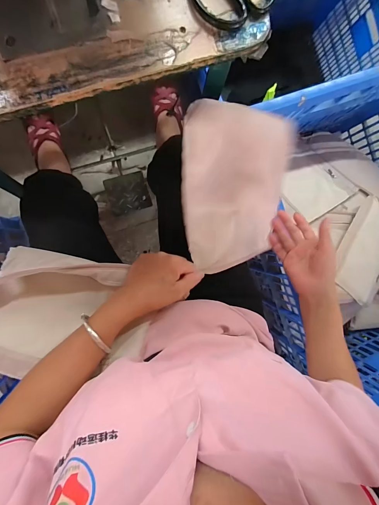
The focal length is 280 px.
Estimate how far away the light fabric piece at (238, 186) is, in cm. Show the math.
Edge pixels: (239, 104), (211, 274)
True size ≈ 31.2 cm
Size in the image = √((239 − 211)² + (274 − 104)²) = 172 px
Distance from the camera = focal length × true size / size in the image = 280 × 31.2 / 172 = 50.8 cm
